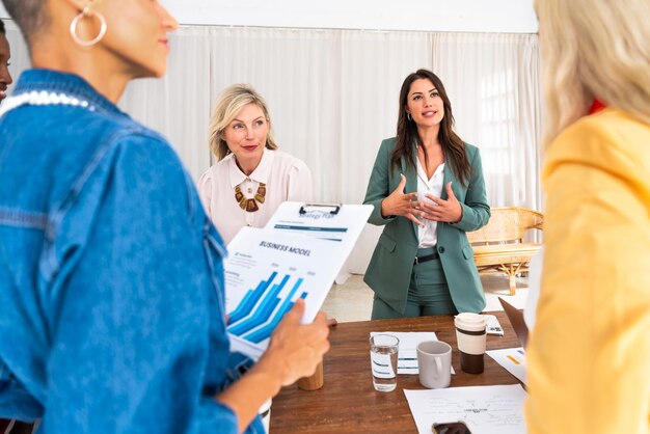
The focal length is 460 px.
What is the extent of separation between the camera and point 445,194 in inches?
89.7

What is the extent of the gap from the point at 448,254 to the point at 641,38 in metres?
1.56

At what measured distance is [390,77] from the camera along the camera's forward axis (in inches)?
234

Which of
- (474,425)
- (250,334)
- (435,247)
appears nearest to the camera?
(250,334)

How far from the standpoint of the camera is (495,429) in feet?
3.39

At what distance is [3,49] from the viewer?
2102 millimetres

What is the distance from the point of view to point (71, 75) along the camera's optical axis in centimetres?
58

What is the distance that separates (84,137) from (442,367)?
103cm

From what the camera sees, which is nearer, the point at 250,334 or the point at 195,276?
the point at 195,276

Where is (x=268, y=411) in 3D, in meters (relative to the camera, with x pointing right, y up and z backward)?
(-0.12, -0.43, -1.01)

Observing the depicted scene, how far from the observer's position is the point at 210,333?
0.59 meters

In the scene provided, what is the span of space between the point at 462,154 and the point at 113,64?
196 centimetres

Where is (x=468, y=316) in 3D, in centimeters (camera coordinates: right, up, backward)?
(44, -30, -140)

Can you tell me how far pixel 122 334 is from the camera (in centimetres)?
48

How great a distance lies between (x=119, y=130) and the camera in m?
0.51

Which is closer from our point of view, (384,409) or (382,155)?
(384,409)

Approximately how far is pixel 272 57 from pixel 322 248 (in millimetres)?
5407

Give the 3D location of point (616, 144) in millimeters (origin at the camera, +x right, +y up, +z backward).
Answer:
(369, 91, -581)

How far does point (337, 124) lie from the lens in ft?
19.6

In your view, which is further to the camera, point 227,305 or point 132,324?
point 227,305

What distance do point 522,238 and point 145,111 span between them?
5.07 metres

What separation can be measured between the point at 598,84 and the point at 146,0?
665 mm

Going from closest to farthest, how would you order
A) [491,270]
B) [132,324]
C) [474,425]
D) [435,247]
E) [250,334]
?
[132,324] < [250,334] < [474,425] < [435,247] < [491,270]
